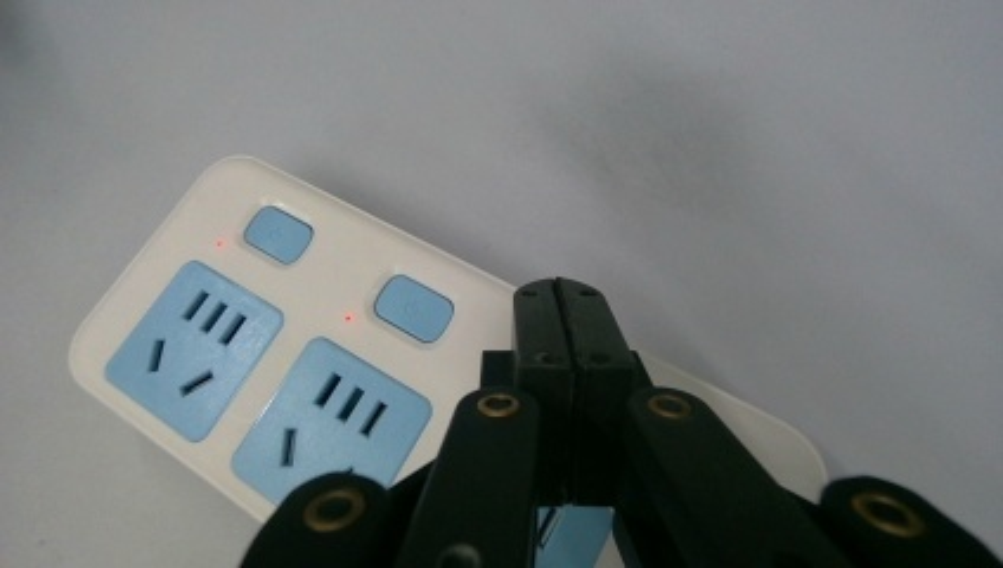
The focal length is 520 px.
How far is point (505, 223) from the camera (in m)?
0.15
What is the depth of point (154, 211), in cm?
17.1
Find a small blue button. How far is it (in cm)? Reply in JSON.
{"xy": [412, 306], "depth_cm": 11.4}
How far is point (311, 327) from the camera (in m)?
0.12
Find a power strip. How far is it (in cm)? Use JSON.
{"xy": [282, 337], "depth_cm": 11.6}
